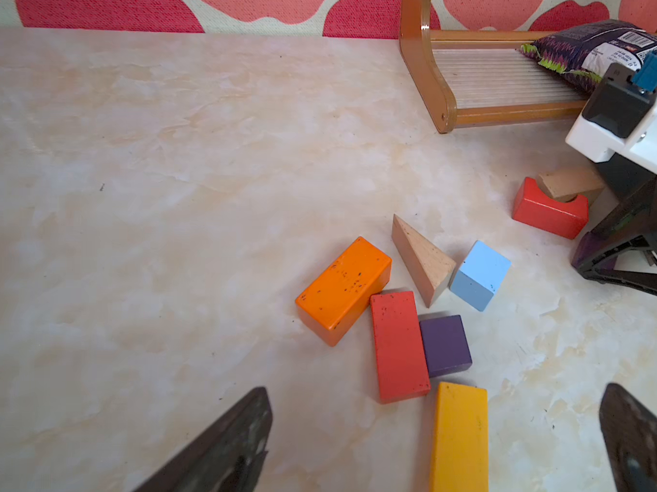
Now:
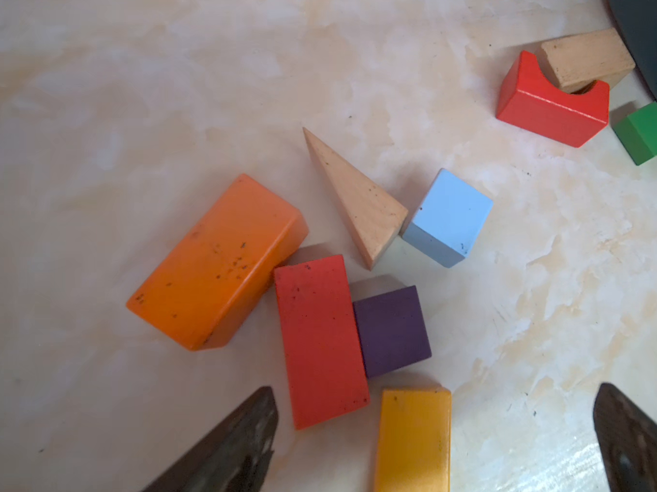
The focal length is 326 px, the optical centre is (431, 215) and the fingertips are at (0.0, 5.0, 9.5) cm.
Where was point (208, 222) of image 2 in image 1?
[341, 259]
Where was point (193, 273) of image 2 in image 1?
[332, 286]
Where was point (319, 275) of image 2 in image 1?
[398, 302]
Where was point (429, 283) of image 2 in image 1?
[468, 320]
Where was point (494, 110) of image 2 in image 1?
[510, 214]
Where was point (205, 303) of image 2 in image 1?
[338, 303]
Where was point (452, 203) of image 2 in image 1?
[484, 260]
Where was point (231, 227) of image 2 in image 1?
[353, 264]
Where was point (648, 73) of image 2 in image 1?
[619, 194]
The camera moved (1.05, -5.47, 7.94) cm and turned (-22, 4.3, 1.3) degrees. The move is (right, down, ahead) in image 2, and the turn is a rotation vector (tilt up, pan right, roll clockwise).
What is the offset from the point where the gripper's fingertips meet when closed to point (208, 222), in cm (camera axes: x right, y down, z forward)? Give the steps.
In image 1: (341, 259)
Lens distortion: small
Without the rotation = (341, 259) rotated by (22, -4.3, -1.3) degrees = (311, 134)
Disparity in x = 311 - 208 = 103 px
Pixels from centre = 311 - 431 = -120 px
Depth = (focal length · move right - pixels from centre · move ahead) / disparity = (326 · 1.05 - (-120) · 7.94) / 103 = (342.3 - (-952.8)) / 103 = 1295.1 / 103 = 12.6 cm
Right of the camera = (x - centre x) · depth / focal length = (208 - 431) · 12.6 / 326 = -8.6 cm
Down from the camera = (y - centre y) · depth / focal length = (222 - 215) · 12.6 / 326 = 0.3 cm
Offset = (right, down, depth) - fingertips = (-8.6, 0.3, 12.6) - (0.0, 5.0, 9.5) = (-8.6, -4.7, 3.1) cm
Between the fingers? no
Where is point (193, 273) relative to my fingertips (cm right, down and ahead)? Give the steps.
In image 1: (332, 286)
Lens distortion: small
Without the rotation = (332, 286) rotated by (22, -4.3, -1.3) degrees = (306, 162)
Disparity in x = 306 - 193 = 113 px
Pixels from centre = 306 - 431 = -125 px
Depth = (focal length · move right - pixels from centre · move ahead) / disparity = (326 · 1.05 - (-125) · 7.94) / 113 = (342.3 - (-992.5)) / 113 = 1334.8 / 113 = 11.8 cm
Right of the camera = (x - centre x) · depth / focal length = (193 - 431) · 11.8 / 326 = -8.6 cm
Down from the camera = (y - centre y) · depth / focal length = (273 - 215) · 11.8 / 326 = 2.1 cm
Offset = (right, down, depth) - fingertips = (-8.6, 2.1, 11.8) - (0.0, 5.0, 9.5) = (-8.6, -2.9, 2.3) cm
Between the fingers? no
